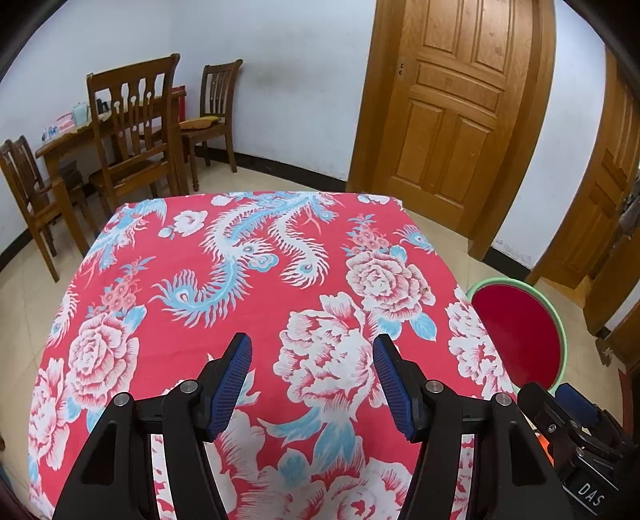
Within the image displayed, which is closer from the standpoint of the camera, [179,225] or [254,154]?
[179,225]

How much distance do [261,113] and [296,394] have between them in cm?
180.2

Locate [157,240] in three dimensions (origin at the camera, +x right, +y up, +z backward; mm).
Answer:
(-235, 50, -312)

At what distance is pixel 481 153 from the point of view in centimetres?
109.3

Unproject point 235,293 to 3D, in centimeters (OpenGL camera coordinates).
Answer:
(-8.8, -2.1, -26.4)

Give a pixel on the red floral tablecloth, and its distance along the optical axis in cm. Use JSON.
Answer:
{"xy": [240, 288], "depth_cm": 26.9}

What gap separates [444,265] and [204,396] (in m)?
0.360

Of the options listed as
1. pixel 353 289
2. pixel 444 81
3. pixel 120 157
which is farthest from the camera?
pixel 444 81

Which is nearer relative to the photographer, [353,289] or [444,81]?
[353,289]

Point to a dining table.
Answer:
[72, 140]

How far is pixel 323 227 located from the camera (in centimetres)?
37.0

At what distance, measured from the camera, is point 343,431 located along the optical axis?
17.2cm

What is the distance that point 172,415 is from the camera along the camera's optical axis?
0.057 metres

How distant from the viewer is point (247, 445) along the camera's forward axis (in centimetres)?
15.5

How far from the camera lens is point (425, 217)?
155.1 cm

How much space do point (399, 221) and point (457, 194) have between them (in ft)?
4.167

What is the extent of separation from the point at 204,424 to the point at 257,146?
6.326 ft

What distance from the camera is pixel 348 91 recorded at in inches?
43.97

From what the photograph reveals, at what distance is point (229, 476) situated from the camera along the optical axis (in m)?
0.133
